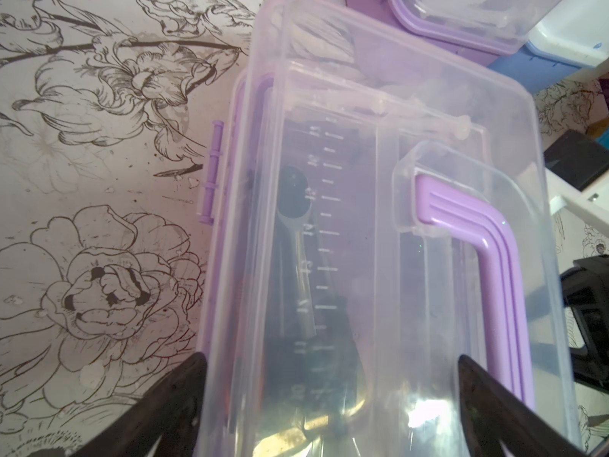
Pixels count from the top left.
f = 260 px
* **the purple latch near 448,208 approach depth from the fingertips:** 3.9 cm
* **the purple latch near 448,208 lateral displacement relative to the gripper:** right: 5.1 cm
* **the purple latch near 448,208 vertical misalignment, end effector frame:** up: 4.4 cm
